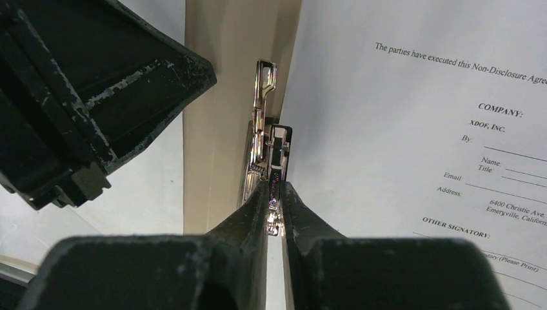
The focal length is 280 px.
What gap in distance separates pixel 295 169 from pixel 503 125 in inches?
4.21

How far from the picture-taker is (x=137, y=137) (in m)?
0.108

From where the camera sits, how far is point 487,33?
0.400 ft

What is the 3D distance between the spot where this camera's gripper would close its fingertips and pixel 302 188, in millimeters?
27

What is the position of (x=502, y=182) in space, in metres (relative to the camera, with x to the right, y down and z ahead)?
(0.120, 0.014, 0.144)

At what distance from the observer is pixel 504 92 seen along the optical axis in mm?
129

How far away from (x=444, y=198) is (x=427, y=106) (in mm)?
55

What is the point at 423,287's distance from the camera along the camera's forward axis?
31 mm

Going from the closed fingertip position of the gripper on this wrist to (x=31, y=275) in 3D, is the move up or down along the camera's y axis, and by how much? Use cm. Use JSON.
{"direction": "down", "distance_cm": 10.0}

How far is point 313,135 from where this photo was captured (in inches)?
6.14

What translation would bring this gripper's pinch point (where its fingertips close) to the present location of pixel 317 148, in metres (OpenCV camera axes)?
(0.024, -0.021, 0.009)

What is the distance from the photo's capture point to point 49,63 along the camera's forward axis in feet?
0.246

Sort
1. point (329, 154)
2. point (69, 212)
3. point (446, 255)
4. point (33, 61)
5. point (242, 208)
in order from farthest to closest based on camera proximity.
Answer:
point (69, 212)
point (329, 154)
point (242, 208)
point (33, 61)
point (446, 255)

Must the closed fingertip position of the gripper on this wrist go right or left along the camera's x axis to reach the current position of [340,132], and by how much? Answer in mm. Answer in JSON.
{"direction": "right", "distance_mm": 36}

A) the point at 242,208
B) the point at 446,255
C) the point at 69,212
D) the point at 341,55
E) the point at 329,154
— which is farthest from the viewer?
the point at 69,212

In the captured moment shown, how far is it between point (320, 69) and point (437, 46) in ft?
0.178

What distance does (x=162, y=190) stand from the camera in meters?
0.194

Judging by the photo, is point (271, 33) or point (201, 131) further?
point (201, 131)

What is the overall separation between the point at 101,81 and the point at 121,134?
0.78 inches

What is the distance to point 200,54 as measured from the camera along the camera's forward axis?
0.151 meters

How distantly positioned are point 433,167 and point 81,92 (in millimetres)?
163

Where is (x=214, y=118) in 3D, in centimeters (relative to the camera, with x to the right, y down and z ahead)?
(-3.6, -2.2, 16.5)

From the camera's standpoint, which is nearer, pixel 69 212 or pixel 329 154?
pixel 329 154

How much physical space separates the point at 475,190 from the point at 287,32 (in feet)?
0.430

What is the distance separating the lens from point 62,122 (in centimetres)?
7.9

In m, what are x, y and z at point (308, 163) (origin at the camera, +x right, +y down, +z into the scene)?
(0.019, 0.004, 0.163)

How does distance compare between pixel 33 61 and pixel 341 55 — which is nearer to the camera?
pixel 33 61
